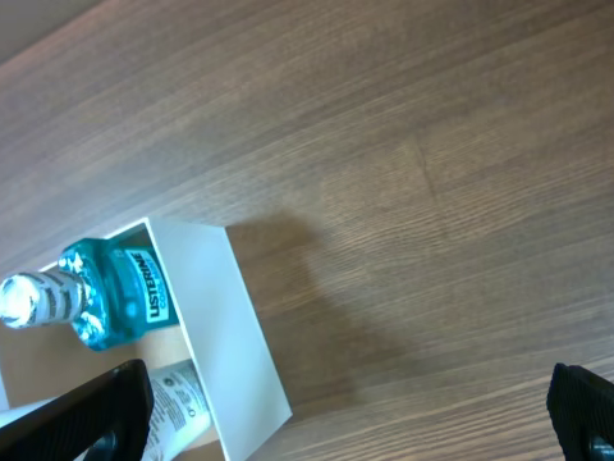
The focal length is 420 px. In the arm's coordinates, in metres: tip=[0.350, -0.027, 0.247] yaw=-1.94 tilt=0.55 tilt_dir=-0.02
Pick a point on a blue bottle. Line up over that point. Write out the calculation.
Blue bottle: at (101, 293)
Going straight down, the gripper lands at: (424, 296)
Gap right in the image ≈ -0.198 m
Gap up in the image ≈ 0.006 m
Image right, in the arm's axes = (cos(yaw), sin(yaw)) = (cos(-1.94), sin(-1.94)) = (-0.361, -0.933)
Image up, in the arm's axes = (-sin(yaw), cos(yaw)) = (0.933, -0.361)
Move = gap right × image right + gap up × image up = -0.198 × (-0.361, -0.933) + 0.006 × (0.933, -0.361) = (0.077, 0.183) m
Goal = tip + move = (0.350, -0.027) + (0.077, 0.183) = (0.427, 0.156) m
Length of the move = √(0.077² + 0.183²) = 0.199 m
Lined up before moving (within 0.02 m)? 0.199 ≥ 0.02, so no
